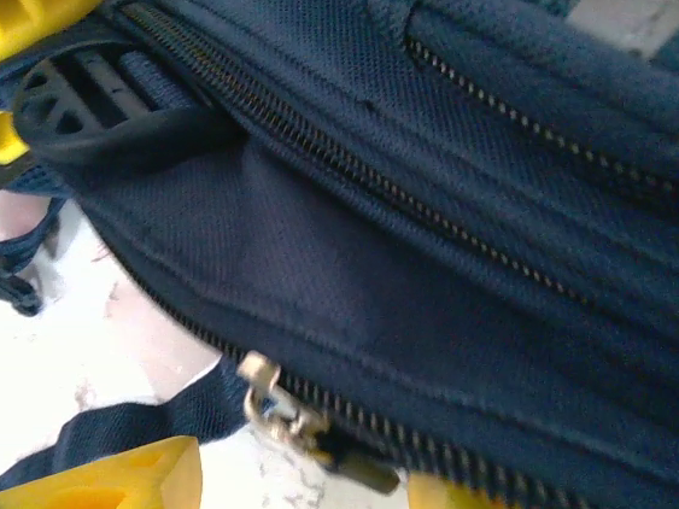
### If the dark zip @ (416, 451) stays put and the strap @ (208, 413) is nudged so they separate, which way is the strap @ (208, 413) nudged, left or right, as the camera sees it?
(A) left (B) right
(A)

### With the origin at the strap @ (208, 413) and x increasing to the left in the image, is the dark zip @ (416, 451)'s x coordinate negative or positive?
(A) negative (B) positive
(A)

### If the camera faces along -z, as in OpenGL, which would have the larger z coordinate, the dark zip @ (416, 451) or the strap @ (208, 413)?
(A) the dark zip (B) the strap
(A)

